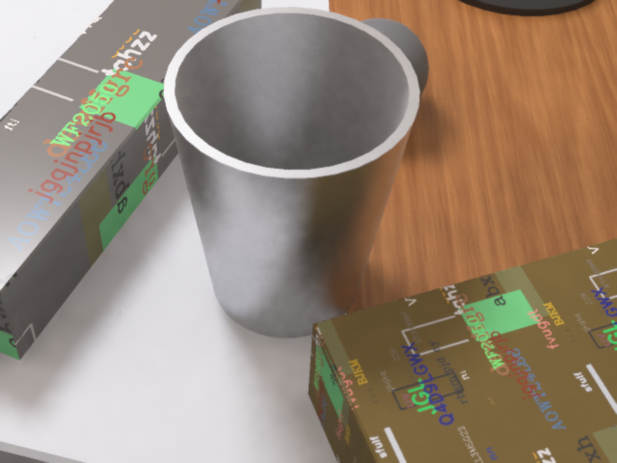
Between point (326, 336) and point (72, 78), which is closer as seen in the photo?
point (326, 336)

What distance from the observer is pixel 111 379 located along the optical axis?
0.343 meters

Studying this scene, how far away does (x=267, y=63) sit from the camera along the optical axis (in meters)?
0.338

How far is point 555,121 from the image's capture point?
431 millimetres

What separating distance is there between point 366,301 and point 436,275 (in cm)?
2.8

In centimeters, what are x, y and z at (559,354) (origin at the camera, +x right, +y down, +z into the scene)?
(7.3, 3.6, 30.7)

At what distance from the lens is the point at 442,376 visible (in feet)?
0.984

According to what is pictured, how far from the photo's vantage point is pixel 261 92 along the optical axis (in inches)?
13.56

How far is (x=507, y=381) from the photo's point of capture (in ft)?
0.984

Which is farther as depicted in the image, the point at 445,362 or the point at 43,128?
the point at 43,128

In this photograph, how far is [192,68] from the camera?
31.7 centimetres

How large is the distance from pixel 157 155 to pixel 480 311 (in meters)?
0.142

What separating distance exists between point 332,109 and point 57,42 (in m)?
0.161

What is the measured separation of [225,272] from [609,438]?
4.94 inches

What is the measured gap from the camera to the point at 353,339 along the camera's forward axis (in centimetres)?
30.7

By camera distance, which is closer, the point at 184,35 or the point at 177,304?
the point at 177,304

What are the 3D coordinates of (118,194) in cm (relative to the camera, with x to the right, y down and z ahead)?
(-6.7, -1.3, 37.2)
